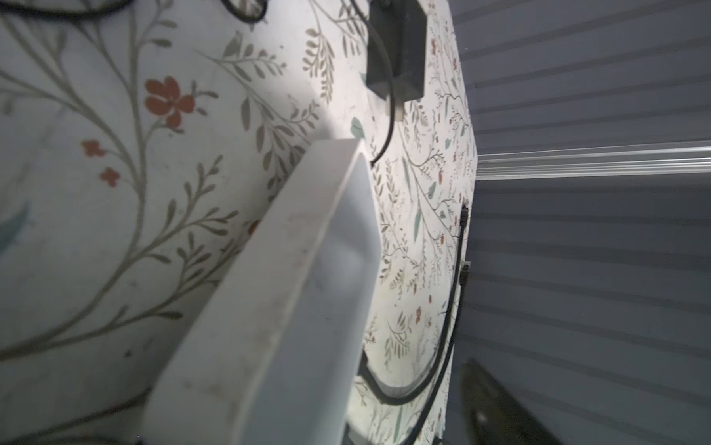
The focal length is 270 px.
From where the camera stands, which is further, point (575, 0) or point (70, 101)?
point (575, 0)

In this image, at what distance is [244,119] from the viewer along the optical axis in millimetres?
96

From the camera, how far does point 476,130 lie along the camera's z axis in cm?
54.4

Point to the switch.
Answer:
(295,292)

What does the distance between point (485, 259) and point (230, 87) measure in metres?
0.556

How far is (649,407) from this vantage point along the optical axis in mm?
378

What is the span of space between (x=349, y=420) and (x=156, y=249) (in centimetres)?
15.7

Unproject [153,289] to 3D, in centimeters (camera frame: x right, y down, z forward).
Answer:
(-5.8, 1.8, 7.4)

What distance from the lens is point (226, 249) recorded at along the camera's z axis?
92 mm

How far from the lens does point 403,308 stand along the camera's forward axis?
242mm

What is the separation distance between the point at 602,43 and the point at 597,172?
239 millimetres

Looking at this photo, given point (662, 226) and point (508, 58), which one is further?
point (662, 226)

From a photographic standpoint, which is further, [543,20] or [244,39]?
[543,20]

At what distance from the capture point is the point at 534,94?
0.444m

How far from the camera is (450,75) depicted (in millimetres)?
332

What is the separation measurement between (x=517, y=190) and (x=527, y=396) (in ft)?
1.155

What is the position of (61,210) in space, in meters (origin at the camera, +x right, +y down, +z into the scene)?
(-0.067, -0.003, 0.058)

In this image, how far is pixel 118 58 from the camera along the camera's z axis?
0.214 feet
